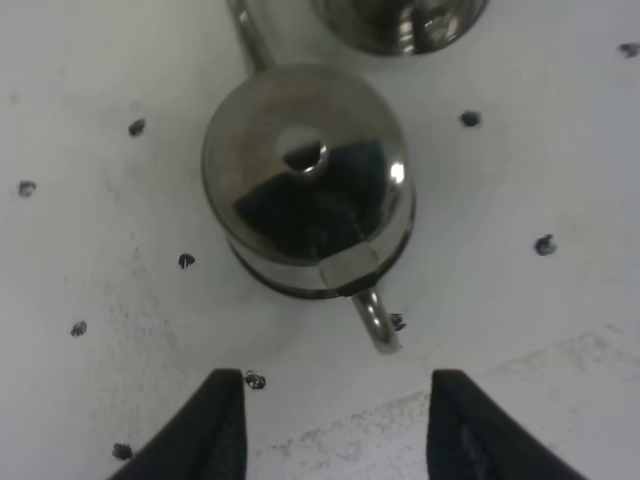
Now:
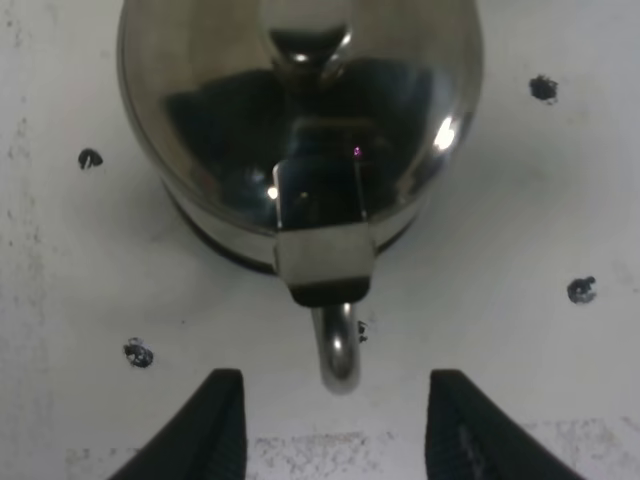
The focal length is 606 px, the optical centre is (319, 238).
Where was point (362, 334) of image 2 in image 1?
[400, 320]
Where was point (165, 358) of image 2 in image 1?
[273, 379]
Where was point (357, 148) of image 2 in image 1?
[349, 203]
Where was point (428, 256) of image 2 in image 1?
[429, 255]
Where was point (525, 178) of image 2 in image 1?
[478, 182]
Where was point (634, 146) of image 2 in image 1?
[547, 136]
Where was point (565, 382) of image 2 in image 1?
[555, 313]
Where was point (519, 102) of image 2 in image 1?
[457, 133]
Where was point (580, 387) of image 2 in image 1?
[567, 313]
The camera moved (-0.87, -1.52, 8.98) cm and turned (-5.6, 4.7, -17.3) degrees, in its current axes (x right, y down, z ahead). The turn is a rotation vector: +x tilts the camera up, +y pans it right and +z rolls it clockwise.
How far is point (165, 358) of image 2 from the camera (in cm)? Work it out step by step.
Match in image 1: (273, 379)
Lens distortion: small
Without the rotation = (273, 379) rotated by (5.6, -4.7, 17.3) degrees = (193, 293)
Disparity in y = 293 - 358 = -65 px
Pixels from centre = 293 - 238 = 55 px
Depth = (focal length · move down - pixels from centre · move ahead) / disparity = (606 · (-1.52) - 55 · 8.98) / (-65) = (-921.12 - 493.9) / (-65) = -1415.02 / (-65) = 21.8 cm
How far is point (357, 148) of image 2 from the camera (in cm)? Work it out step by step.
Match in image 1: (349, 203)
Lens distortion: small
Without the rotation = (349, 203) rotated by (5.6, -4.7, 17.3) degrees = (318, 147)
Disparity in x = 318 - 357 = -39 px
Pixels from centre = 318 - 319 = -1 px
Depth = (focal length · move right - pixels from centre · move ahead) / disparity = (606 · (-0.87) - (-1) · 8.98) / (-39) = (-527.22 - (-8.98)) / (-39) = -518.24 / (-39) = 13.3 cm
